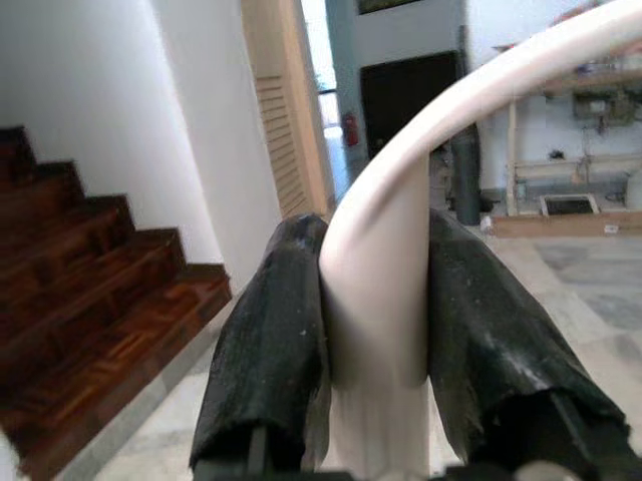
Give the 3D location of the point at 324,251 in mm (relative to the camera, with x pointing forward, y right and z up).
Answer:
(70, 1, -3)

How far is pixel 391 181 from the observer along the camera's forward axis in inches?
2.33

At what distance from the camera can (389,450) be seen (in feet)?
0.271

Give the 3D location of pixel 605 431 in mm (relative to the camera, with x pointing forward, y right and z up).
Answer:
(72, 50, -35)

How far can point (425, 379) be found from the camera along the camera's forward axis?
0.079 meters

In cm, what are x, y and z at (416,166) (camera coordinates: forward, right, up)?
(6.0, 1.4, 1.0)

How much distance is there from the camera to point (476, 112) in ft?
0.191

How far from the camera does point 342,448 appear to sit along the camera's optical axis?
0.084 metres

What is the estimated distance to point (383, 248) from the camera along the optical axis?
0.209ft

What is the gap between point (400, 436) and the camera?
0.268 feet

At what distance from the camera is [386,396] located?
0.250 ft

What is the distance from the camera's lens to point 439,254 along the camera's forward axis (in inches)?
2.84
